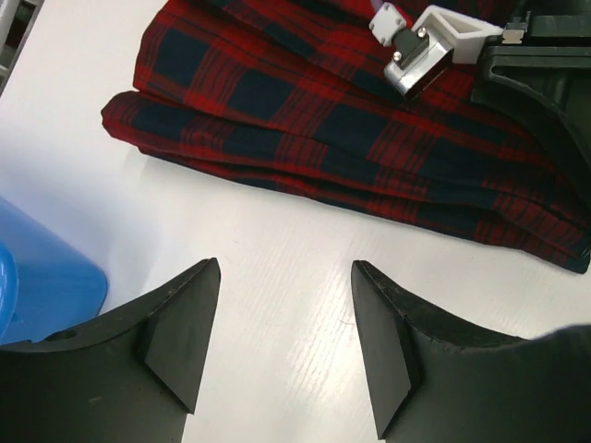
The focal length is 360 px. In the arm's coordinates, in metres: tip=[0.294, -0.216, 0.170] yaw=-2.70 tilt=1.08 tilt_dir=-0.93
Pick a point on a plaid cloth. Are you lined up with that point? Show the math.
Plaid cloth: pixel (268, 94)
Going straight down, the gripper lands at: (356, 273)
Error right in the picture: about -0.061 m
Error up in the picture: about 0.148 m
Picture right, in the arm's axes = (cos(yaw), sin(yaw)) = (cos(-2.70), sin(-2.70)) = (-0.904, -0.427)
Picture up, in the arm's axes = (-sin(yaw), cos(yaw)) = (0.427, -0.904)
Move = error right * picture right + error up * picture up = -0.061 * (-0.904, -0.427) + 0.148 * (0.427, -0.904) = (0.118, -0.108) m
New position = tip + move = (0.294, -0.216) + (0.118, -0.108) = (0.412, -0.324) m
Length of the move = sqrt(0.118^2 + (-0.108)^2) = 0.160 m
Lined up (within 0.02 m)? 0.160 >= 0.02, so no
